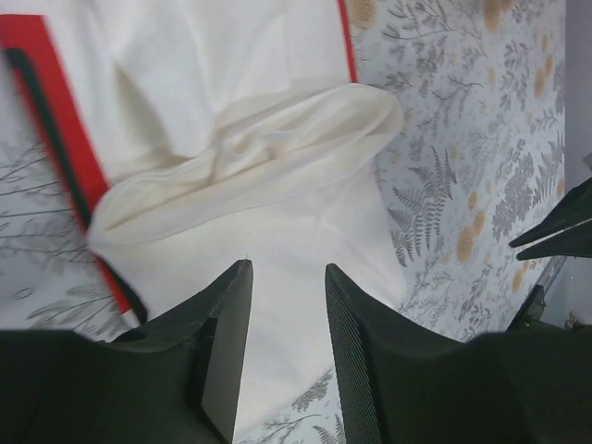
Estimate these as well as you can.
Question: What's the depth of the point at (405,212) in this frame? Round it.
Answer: 35 cm

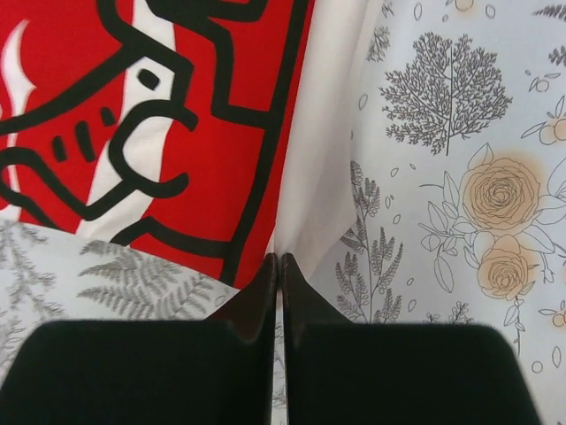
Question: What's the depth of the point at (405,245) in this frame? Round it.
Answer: 18 cm

